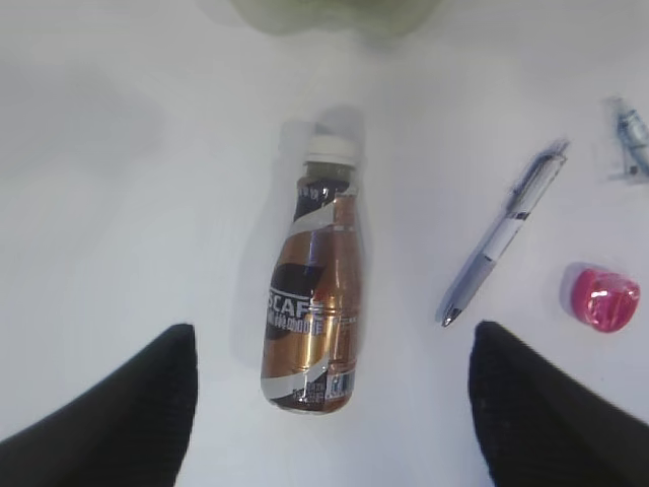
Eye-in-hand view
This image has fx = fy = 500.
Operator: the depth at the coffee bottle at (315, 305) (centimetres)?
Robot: 28.2 centimetres
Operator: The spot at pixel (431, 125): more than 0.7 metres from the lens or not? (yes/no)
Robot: No
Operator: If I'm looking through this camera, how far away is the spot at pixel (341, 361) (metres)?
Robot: 0.288 metres
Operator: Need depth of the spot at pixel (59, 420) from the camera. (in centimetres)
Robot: 7.8 centimetres
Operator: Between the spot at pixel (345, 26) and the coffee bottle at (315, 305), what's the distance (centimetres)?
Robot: 18.0 centimetres
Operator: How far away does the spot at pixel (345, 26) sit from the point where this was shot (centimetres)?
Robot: 32.4 centimetres
